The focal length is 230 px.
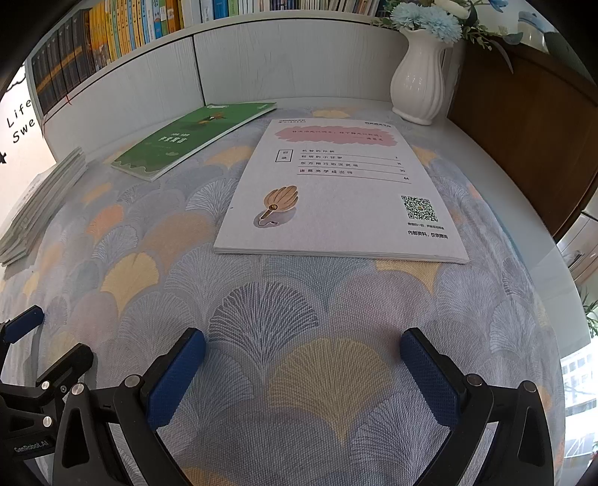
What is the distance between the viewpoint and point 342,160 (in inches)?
7.60

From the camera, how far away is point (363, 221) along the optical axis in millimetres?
147

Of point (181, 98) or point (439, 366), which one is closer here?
point (439, 366)

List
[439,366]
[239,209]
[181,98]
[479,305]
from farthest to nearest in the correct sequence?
[181,98], [239,209], [479,305], [439,366]

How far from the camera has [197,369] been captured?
0.090 metres

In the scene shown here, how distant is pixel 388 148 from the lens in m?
0.211

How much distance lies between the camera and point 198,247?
142 mm

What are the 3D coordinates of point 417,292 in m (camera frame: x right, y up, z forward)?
(0.065, -0.018, 0.119)

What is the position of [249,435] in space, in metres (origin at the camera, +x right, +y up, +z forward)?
(-0.024, -0.078, 0.081)

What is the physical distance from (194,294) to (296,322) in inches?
2.40

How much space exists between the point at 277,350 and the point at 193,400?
5.1 centimetres

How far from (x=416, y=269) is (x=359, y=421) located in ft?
0.300

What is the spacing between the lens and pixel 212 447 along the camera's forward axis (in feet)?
0.246

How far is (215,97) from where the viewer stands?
33.7 cm

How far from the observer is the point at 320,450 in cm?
7.7

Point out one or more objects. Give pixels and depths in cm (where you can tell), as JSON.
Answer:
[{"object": "brown cabinet", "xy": [523, 131]}, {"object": "white booklet", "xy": [336, 191], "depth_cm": 16.5}]

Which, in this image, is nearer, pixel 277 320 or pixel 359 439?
pixel 359 439

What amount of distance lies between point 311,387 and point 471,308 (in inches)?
4.07
